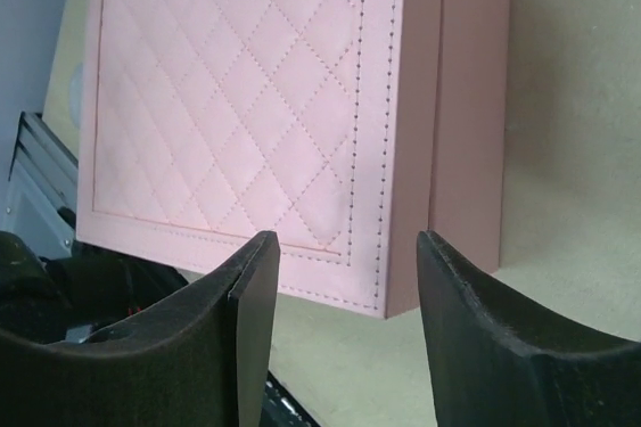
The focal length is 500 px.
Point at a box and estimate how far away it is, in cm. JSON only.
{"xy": [297, 39], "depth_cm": 19.9}
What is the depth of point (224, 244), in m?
0.221
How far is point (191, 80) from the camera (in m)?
0.240
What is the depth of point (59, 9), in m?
0.566
